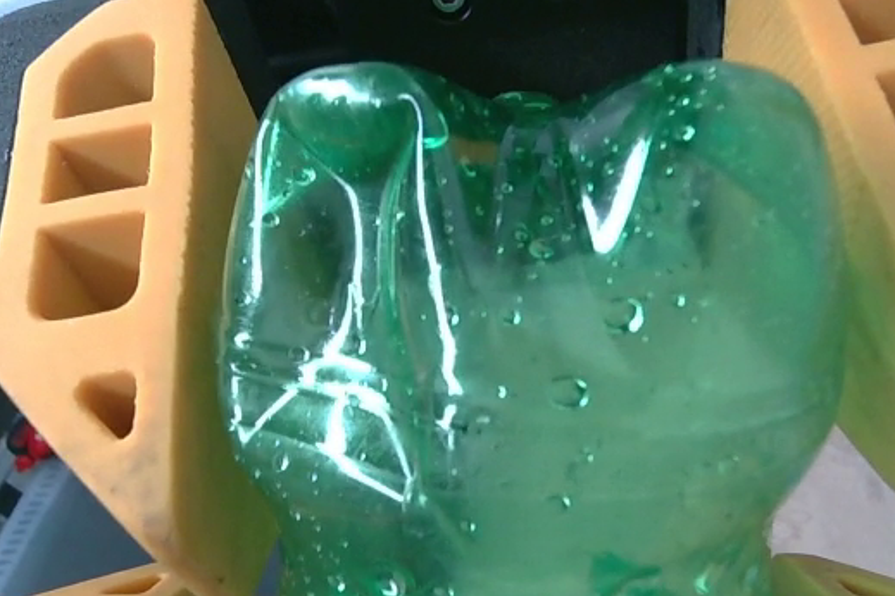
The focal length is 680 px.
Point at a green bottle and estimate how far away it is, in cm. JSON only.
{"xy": [533, 335], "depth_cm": 5.6}
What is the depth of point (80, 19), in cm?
7.6
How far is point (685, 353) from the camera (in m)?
0.056
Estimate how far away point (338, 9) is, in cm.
10.5
